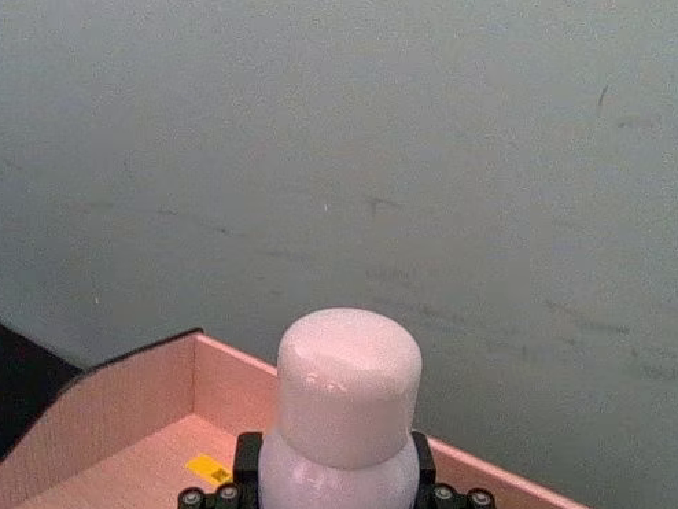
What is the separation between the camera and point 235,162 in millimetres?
374

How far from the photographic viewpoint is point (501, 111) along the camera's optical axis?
0.278m

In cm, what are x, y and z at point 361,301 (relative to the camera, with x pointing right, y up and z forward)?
(1.4, -3.0, 34.3)

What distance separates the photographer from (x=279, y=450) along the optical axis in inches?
5.16

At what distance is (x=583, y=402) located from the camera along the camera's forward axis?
0.286 meters

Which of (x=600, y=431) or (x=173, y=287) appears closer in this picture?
(x=600, y=431)

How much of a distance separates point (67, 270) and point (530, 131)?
17.05 inches

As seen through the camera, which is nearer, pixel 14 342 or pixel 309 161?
pixel 309 161

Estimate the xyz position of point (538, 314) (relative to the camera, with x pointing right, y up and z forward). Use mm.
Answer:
(105, -32, 289)

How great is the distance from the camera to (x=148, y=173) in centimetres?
42.0

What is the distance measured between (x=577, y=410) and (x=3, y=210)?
558 mm

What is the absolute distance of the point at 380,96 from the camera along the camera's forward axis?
30.9 centimetres

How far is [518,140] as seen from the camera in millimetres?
277

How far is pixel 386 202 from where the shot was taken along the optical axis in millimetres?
321

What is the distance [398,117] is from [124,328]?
1.055 ft

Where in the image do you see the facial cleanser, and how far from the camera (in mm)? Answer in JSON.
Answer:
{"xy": [345, 405], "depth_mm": 116}

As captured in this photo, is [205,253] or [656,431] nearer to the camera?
[656,431]

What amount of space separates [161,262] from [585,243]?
12.30 inches
